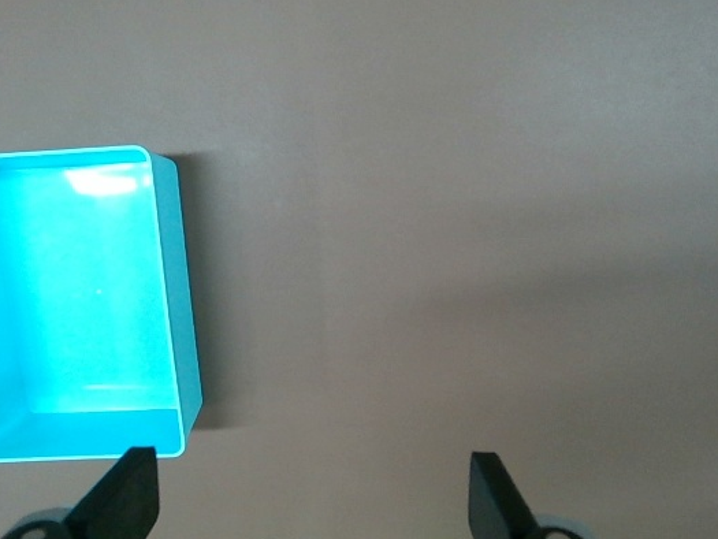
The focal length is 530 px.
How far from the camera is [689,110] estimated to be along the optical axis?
58.8 centimetres

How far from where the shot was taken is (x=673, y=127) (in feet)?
1.941

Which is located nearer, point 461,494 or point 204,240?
point 204,240

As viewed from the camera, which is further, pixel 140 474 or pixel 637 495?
pixel 637 495

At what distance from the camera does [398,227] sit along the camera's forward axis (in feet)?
1.995

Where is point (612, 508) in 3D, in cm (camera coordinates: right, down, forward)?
(32.2, 30.4, 67.0)

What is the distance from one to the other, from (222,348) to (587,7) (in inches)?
21.85

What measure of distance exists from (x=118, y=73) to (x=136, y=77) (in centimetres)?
2.0

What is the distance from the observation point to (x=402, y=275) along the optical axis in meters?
0.617

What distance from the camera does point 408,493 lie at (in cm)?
66.5

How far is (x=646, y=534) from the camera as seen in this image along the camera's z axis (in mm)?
677

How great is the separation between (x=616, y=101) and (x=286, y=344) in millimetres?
460

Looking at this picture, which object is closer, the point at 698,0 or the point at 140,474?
the point at 140,474

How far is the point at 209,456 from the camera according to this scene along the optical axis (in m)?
0.655

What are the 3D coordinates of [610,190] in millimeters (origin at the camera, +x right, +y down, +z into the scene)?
(283, -88, 603)

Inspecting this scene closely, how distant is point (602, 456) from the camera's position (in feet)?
2.157

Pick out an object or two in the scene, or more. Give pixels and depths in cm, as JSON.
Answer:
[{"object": "bin", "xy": [77, 311], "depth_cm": 62.5}]

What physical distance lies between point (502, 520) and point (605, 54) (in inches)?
23.31
